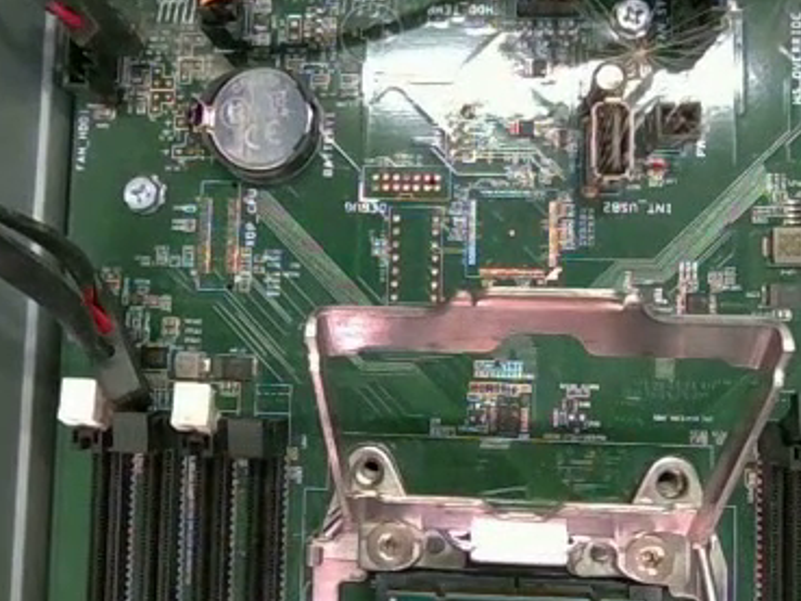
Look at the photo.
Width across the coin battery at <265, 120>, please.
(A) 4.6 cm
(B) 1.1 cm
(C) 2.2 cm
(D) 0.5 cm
C
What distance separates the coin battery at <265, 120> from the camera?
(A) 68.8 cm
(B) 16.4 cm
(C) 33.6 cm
B
